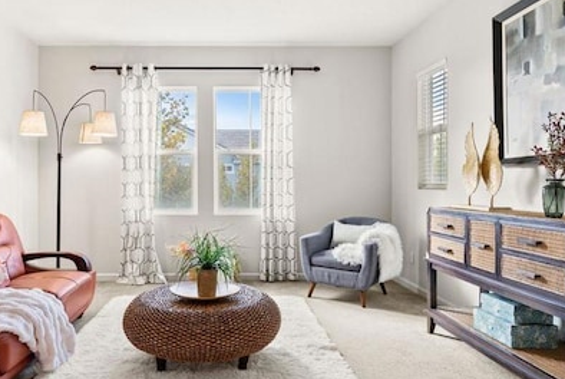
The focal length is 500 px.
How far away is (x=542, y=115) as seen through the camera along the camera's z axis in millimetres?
3418

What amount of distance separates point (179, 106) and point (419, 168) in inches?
110

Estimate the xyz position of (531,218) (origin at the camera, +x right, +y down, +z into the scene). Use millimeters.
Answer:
(1266, 151, 2747)

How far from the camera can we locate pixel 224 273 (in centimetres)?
323

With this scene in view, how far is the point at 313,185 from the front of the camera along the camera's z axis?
6018 millimetres

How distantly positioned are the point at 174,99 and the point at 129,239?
1.73 meters

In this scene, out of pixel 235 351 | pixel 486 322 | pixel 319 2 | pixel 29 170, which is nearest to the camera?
pixel 235 351

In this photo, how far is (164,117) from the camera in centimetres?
585

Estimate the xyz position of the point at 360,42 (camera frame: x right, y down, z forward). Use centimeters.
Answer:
(88, -171, 593)

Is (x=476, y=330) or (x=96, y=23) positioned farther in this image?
(x=96, y=23)

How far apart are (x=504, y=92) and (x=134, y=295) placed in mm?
3736

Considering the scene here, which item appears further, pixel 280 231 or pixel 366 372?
pixel 280 231

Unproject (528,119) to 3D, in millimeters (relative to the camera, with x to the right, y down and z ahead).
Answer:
(1627, -468, 3566)

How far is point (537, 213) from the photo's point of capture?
3.30 m

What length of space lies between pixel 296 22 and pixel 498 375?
141 inches

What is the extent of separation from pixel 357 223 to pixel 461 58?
1948mm

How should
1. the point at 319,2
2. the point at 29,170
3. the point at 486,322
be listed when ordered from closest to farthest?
the point at 486,322 < the point at 319,2 < the point at 29,170

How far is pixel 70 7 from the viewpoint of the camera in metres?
4.45

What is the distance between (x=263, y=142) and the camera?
230 inches

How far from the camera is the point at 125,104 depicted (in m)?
5.60

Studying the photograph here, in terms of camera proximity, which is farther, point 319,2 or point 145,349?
point 319,2

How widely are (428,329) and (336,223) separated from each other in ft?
5.49

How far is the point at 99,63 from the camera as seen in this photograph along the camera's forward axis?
18.6 ft
